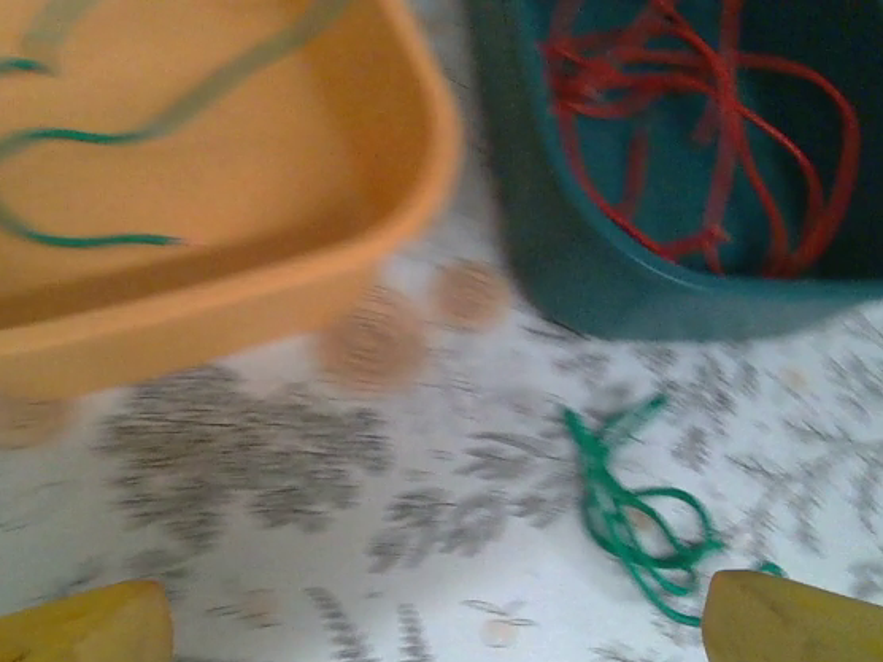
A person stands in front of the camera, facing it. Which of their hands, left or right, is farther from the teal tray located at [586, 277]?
right
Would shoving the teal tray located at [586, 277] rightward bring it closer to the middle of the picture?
no
